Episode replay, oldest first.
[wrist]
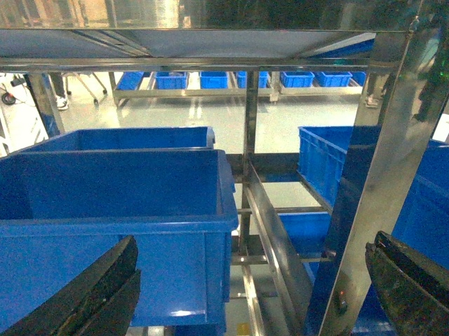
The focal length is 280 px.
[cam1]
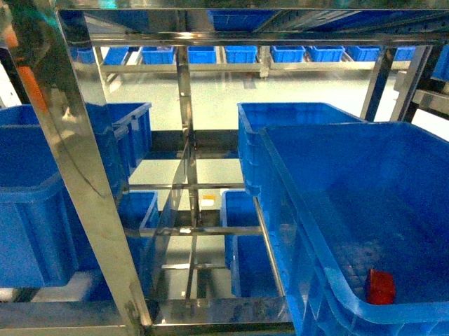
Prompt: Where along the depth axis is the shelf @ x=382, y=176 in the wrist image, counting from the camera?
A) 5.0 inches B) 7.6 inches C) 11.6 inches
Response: B) 7.6 inches

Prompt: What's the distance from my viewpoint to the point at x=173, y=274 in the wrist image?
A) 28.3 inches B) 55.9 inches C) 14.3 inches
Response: C) 14.3 inches

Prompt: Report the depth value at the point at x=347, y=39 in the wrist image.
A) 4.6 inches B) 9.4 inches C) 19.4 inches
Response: B) 9.4 inches

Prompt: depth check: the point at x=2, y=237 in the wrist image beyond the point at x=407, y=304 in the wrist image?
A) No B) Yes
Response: B) Yes

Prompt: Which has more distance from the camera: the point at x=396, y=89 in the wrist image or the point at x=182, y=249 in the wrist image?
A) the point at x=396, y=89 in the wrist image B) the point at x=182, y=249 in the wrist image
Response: B) the point at x=182, y=249 in the wrist image

